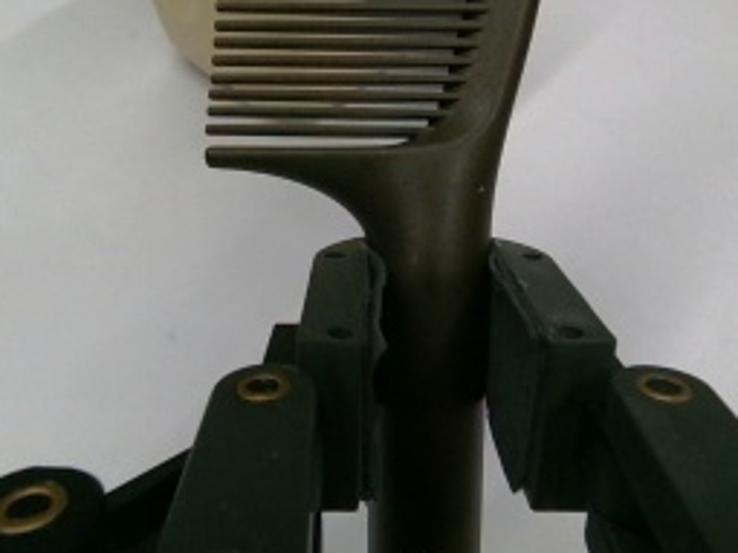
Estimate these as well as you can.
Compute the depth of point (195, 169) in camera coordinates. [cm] 22.3 centimetres
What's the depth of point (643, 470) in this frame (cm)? 6.3 centimetres
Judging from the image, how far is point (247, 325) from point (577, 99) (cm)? 14.6 centimetres
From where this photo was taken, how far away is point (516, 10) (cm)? 9.9 centimetres
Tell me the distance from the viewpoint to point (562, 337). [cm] 7.7 centimetres
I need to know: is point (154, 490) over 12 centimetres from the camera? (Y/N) N
